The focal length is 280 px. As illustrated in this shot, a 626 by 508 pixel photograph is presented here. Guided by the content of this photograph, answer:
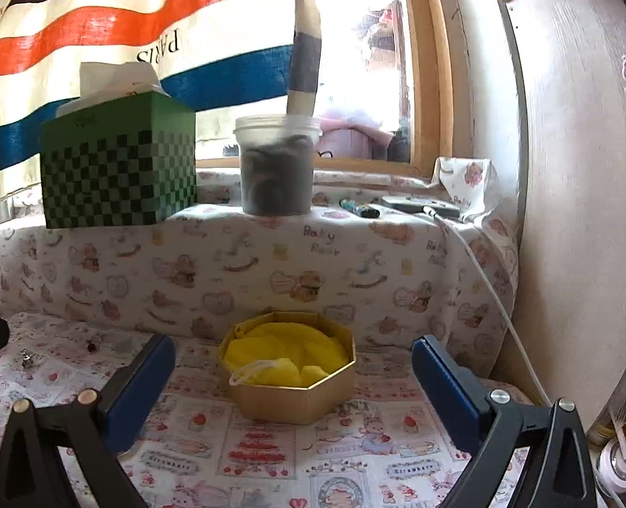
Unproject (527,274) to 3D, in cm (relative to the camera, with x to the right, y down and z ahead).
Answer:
(25.3, 2.3, 25.7)

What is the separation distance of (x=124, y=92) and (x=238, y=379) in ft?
0.95

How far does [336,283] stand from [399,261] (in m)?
0.07

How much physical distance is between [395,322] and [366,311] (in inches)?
1.58

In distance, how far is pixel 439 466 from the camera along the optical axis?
146 mm

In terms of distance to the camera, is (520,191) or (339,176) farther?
(339,176)

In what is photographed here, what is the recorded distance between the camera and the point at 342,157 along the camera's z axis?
0.43m

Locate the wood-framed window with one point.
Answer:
(415, 62)

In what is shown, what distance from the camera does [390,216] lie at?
0.937ft

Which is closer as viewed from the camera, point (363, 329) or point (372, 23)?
point (363, 329)

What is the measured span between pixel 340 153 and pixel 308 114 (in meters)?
0.17

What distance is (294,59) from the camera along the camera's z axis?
0.23 m

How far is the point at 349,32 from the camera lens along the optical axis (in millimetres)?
386

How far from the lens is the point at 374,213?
11.28 inches

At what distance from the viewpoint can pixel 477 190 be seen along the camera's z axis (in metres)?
0.31

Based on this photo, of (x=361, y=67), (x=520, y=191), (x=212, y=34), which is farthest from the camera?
(x=361, y=67)

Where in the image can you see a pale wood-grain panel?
[579,221]

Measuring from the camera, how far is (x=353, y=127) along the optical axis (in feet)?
1.41

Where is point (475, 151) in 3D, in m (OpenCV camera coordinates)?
(0.250, -0.155, 0.356)
